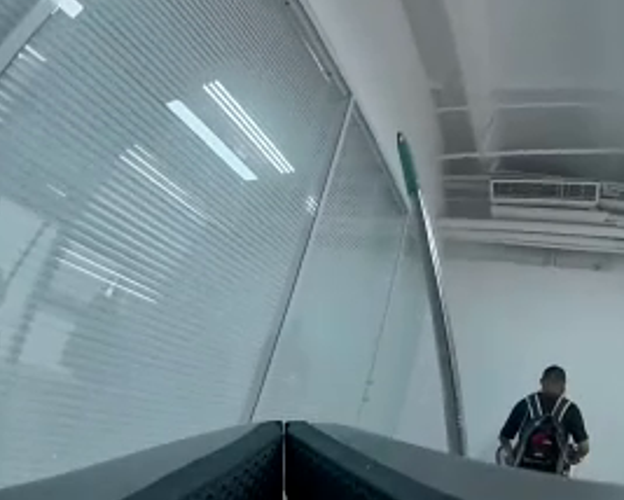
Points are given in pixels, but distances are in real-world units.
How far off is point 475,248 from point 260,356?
2894mm

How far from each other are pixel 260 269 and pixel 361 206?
0.784 meters

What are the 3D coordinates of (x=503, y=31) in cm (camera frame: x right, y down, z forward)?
(126.2, -140.9, 196.4)

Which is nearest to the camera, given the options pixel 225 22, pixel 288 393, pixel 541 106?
pixel 225 22

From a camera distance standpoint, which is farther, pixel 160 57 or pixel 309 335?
pixel 309 335

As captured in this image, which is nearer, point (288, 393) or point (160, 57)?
point (160, 57)

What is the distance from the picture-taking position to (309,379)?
1413mm

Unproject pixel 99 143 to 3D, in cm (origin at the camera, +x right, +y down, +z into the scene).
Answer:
(-42.0, -21.5, 61.6)

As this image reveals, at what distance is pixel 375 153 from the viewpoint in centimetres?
182.5

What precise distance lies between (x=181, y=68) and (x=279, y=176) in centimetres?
47.0

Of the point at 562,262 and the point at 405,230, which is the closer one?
the point at 405,230

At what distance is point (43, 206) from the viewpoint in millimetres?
531

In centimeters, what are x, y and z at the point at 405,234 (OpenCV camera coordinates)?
(63.1, -10.3, 236.1)

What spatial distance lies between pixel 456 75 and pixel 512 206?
46.31 inches

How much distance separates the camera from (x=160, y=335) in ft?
2.549

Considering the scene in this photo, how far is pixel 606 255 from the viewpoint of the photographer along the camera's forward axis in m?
2.806

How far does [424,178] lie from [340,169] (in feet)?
4.609

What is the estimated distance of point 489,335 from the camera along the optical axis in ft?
9.707

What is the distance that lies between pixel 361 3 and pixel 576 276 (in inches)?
114.24

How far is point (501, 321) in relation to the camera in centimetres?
297.6

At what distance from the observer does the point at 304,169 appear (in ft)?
4.151

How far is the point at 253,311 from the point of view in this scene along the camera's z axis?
1.071 meters

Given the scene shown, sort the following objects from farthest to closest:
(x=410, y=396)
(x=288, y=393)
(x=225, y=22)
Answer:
1. (x=410, y=396)
2. (x=288, y=393)
3. (x=225, y=22)
